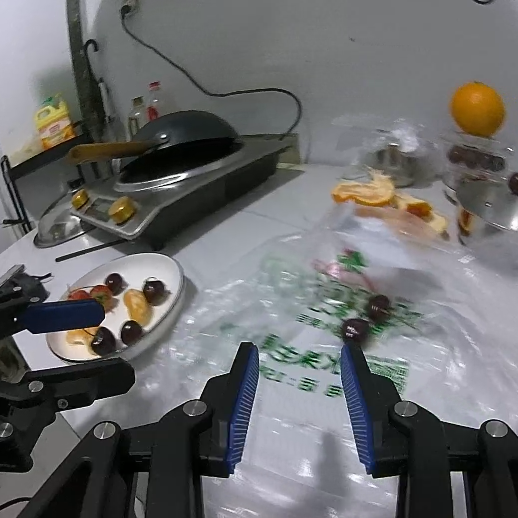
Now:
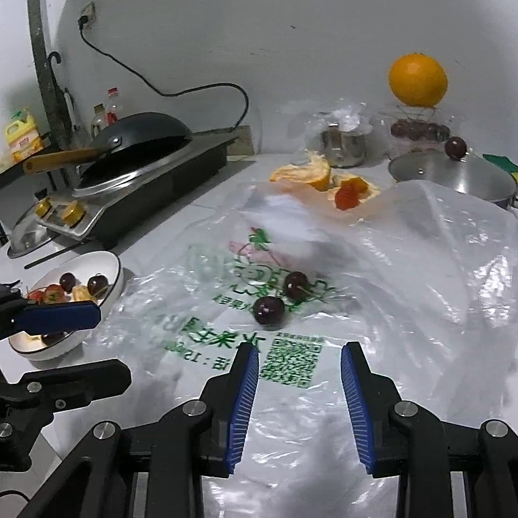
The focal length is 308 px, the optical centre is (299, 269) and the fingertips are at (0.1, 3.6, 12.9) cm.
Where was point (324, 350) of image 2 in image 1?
[410, 373]
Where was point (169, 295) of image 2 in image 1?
[243, 310]
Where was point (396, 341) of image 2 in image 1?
[481, 369]
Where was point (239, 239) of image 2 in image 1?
[325, 259]
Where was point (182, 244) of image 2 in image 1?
[259, 257]
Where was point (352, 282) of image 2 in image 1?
[436, 308]
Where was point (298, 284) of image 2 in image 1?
[382, 307]
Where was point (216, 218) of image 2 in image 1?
[301, 235]
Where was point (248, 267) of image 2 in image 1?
[326, 286]
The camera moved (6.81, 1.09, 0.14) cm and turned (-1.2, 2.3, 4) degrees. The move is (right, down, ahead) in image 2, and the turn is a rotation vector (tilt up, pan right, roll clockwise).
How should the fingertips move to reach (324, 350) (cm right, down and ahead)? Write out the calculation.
Same point in image 1: (410, 373)
Lens distortion: too large to triangulate
Estimated depth ≈ 23.8 cm
Right of the camera ≈ 2.0 cm
Down from the camera ≈ 6.4 cm
Offset = (right, down, depth) − fingertips = (2.0, 6.4, 23.8) − (0.1, 3.6, 12.9) = (1.9, 2.8, 10.9) cm
If I closed now, would that point be between the fingertips? no
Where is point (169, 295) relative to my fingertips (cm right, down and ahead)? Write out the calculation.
Same point in image 1: (243, 310)
Lens distortion: too large to triangulate
Estimated depth ≈ 29.5 cm
Right of the camera ≈ -13.4 cm
Down from the camera ≈ 2.6 cm
Offset = (right, down, depth) − fingertips = (-13.4, 2.6, 29.5) − (0.1, 3.6, 12.9) = (-13.5, -1.0, 16.6) cm
If I closed now, would that point be between the fingertips? no
